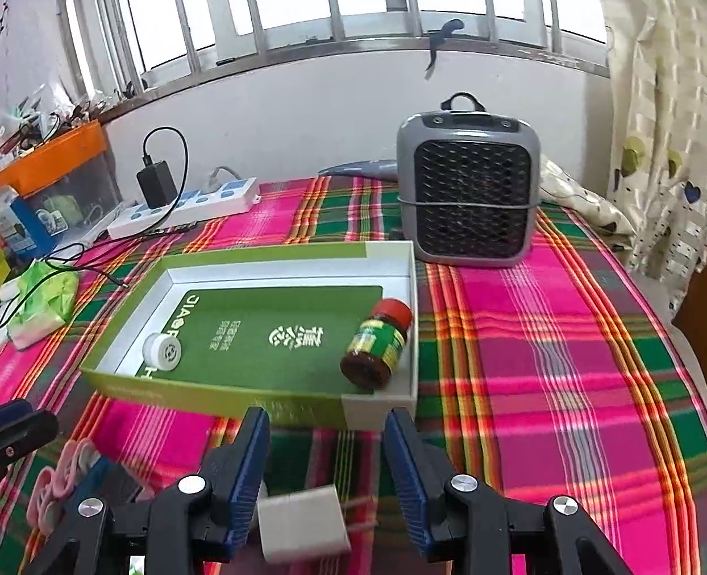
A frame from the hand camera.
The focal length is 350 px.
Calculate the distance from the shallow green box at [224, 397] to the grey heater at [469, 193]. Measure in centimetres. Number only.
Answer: 22.2
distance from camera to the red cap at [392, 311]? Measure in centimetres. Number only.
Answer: 21.7
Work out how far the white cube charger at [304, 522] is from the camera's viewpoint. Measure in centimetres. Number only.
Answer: 12.8
